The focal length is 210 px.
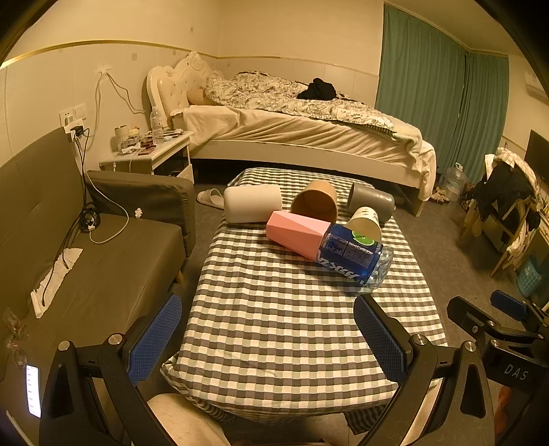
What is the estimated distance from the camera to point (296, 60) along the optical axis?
1.909 metres

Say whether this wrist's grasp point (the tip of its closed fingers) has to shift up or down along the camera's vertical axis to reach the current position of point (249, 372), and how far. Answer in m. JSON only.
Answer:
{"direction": "down", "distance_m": 0.119}

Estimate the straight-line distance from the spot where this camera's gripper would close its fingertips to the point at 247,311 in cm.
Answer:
14.7

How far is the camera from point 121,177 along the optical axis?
682 millimetres

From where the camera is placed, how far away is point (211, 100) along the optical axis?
130.6 centimetres

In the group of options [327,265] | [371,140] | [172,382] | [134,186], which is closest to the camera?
[172,382]

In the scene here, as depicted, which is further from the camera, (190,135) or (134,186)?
(190,135)

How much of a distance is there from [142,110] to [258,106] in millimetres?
799

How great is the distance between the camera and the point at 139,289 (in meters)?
0.495

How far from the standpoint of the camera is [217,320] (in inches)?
9.75

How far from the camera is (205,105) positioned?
134.5cm

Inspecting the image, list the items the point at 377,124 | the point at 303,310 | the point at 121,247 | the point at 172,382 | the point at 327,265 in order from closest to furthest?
the point at 172,382
the point at 303,310
the point at 327,265
the point at 121,247
the point at 377,124

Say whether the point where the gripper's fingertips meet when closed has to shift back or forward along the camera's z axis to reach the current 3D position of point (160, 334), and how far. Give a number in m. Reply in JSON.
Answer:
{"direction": "back", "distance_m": 0.048}

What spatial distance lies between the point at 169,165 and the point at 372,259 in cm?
132.9

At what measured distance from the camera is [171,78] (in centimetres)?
110.4

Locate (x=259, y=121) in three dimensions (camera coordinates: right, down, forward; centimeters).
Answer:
(-4.3, -70.6, 117.8)

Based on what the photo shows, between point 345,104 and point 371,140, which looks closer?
point 371,140

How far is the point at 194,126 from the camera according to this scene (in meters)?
1.205

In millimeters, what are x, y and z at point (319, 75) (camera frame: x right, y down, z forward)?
(656, -1968, 2004)

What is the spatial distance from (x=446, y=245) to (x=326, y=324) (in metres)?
1.599

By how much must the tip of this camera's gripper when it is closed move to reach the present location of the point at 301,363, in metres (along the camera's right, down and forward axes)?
(0.041, 0.115, 0.081)

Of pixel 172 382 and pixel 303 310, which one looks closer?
pixel 172 382

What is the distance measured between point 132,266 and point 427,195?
181.6 cm

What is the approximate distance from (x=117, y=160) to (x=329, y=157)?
123.1 cm

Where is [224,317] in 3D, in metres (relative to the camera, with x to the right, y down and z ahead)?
(-0.054, 0.106, 0.252)

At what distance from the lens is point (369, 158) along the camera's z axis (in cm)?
120.7

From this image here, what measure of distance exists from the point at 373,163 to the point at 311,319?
1.307m
